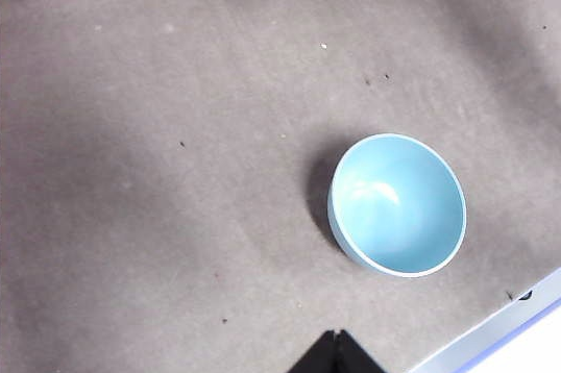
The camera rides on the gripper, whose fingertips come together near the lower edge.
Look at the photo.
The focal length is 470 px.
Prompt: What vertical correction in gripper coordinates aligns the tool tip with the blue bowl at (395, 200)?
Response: down by 3.6 cm

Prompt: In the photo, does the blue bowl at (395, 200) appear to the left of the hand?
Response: no

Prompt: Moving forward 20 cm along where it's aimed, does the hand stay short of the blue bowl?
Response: yes

